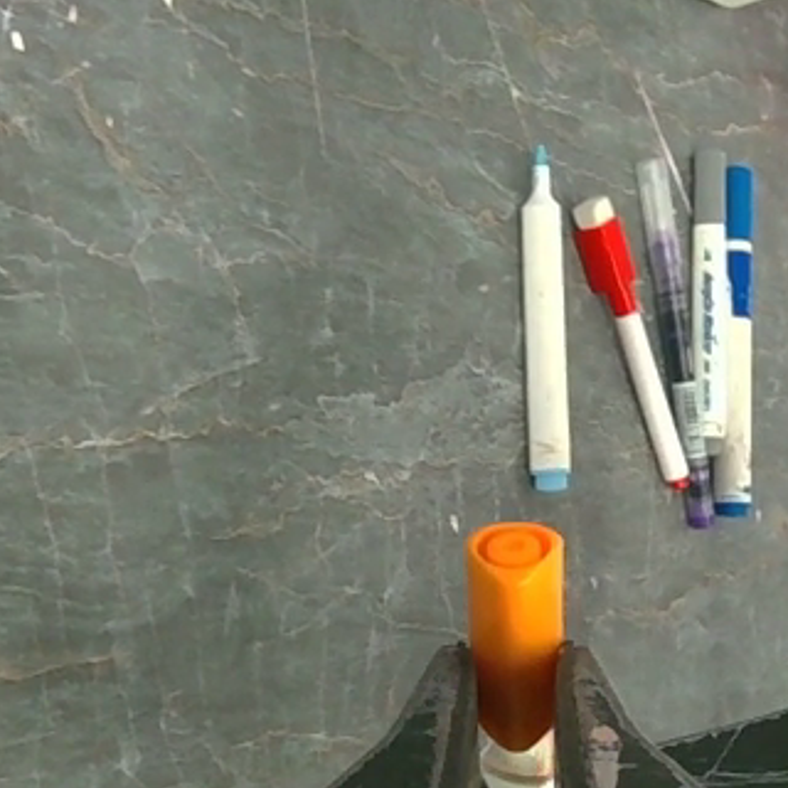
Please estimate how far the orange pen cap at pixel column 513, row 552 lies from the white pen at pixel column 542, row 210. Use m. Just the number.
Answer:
0.238
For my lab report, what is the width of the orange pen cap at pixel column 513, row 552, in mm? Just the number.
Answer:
12
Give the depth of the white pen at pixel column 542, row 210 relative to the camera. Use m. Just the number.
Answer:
0.342
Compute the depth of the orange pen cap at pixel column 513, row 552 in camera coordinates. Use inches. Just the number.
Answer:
5.1
